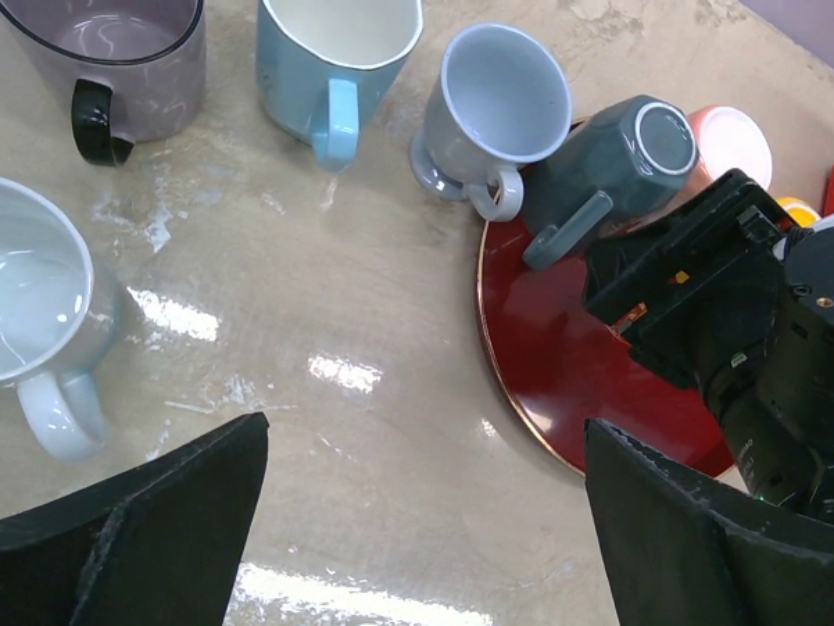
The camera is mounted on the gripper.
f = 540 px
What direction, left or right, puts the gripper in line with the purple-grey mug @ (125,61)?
left
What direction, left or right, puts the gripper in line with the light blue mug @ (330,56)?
left
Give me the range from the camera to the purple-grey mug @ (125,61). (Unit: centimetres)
25
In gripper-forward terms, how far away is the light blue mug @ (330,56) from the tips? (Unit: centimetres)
20
